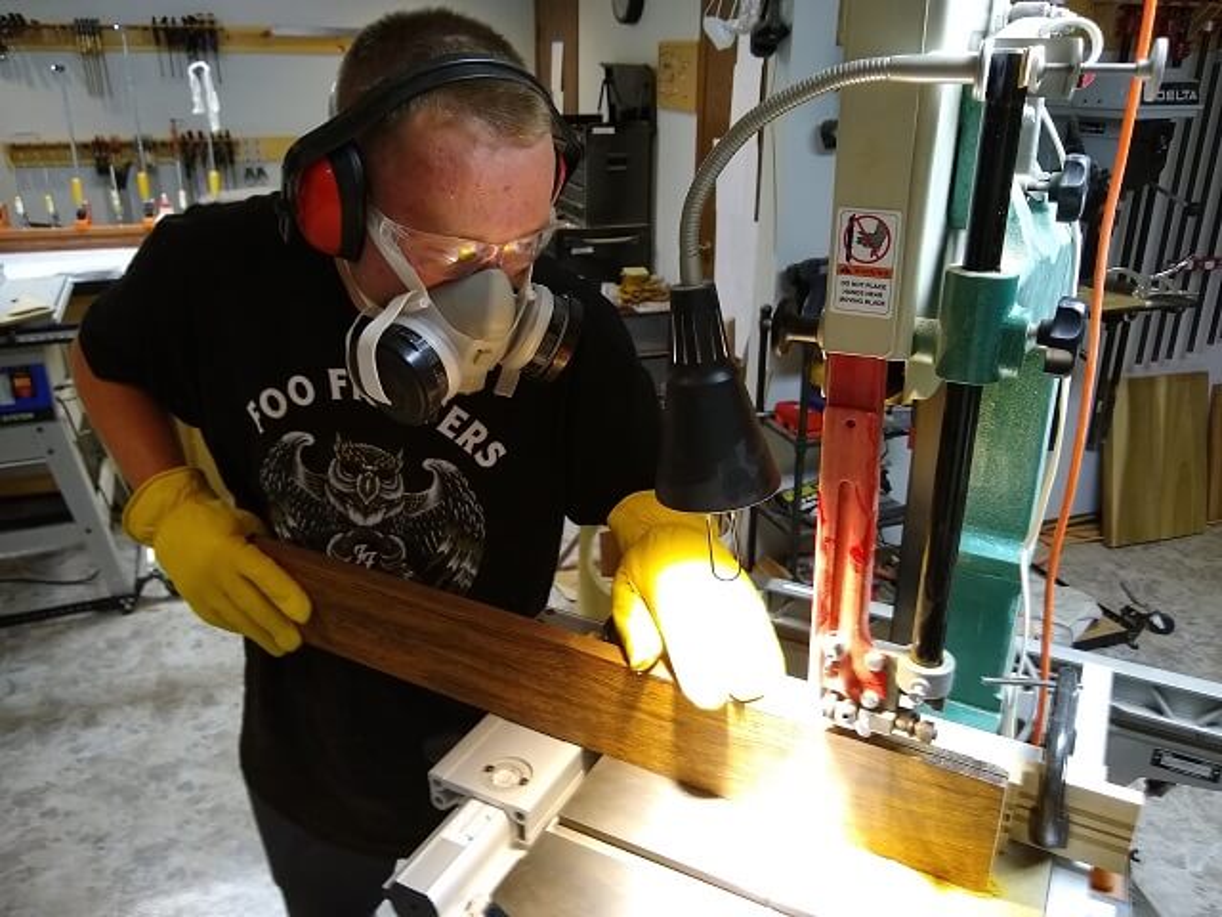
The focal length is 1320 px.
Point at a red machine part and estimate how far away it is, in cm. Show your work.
Pixel: (846, 522)
Opposite edges: (842, 694), (854, 358)
Apparent size = sqrt((854 - 842)**2 + (694 - 358)**2) = 336 px
True size ~ 23.2 cm
Distance from the camera = focal length * true size / apparent size = 1320 * 23.2 / 336 = 91.1 cm
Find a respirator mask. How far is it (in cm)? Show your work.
Pixel: (455, 323)
Opposite edges: (346, 341), (579, 304)
Apparent size = sqrt((579 - 346)**2 + (341 - 304)**2) = 236 px
True size ~ 18.7 cm
Distance from the camera = focal length * true size / apparent size = 1320 * 18.7 / 236 = 104.6 cm
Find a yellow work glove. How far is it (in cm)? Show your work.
Pixel: (690, 606)
Opposite edges: (621, 501), (753, 698)
Apparent size = sqrt((753 - 621)**2 + (698 - 501)**2) = 237 px
True size ~ 19.1 cm
Distance from the camera = focal length * true size / apparent size = 1320 * 19.1 / 237 = 106.4 cm
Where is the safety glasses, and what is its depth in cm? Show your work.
Pixel: (463, 251)
Opposite edges: (379, 230), (541, 253)
Apparent size = sqrt((541 - 379)**2 + (253 - 230)**2) = 164 px
True size ~ 13.0 cm
Distance from the camera = focal length * true size / apparent size = 1320 * 13.0 / 164 = 104.6 cm
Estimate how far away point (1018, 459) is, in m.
1.047
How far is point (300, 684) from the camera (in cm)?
130.6
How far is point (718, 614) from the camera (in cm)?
104.1
